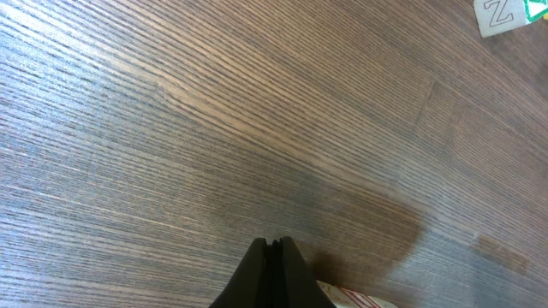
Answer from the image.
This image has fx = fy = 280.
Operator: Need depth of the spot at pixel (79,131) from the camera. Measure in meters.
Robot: About 0.126 meters.
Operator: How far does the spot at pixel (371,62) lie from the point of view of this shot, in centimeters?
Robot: About 18.2 centimeters.
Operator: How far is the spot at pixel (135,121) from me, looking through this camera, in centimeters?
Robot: About 13.4 centimeters.
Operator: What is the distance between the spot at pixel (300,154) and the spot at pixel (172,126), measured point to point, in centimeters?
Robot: About 7.4 centimeters.
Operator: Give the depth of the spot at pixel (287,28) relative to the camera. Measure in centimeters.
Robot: About 16.0 centimeters.
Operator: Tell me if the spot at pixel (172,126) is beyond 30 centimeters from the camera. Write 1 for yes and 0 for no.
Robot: 0
